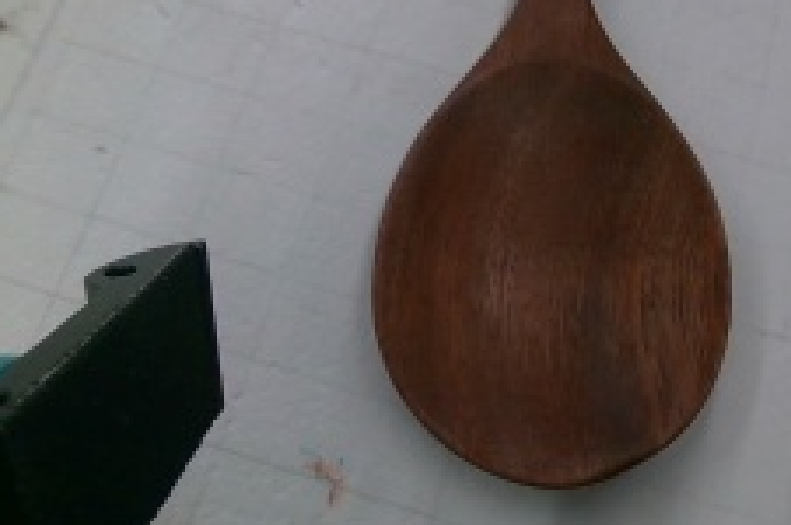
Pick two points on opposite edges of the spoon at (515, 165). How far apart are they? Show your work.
True size ≈ 6.4 cm
Edge pixels: (386, 207), (665, 117)
Size in pixels = sqrt((665 - 386)^2 + (207 - 117)^2) = 293 px
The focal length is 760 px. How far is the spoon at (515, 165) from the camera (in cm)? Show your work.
Depth = focal length * true size / size in pixels = 760 * 6.4 / 293 = 16.6 cm
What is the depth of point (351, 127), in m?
0.181
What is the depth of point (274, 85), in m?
0.183
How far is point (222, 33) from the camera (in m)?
0.187
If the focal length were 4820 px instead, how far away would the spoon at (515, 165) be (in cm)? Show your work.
Depth = focal length * true size / size in pixels = 4820 * 6.4 / 293 = 105.3 cm
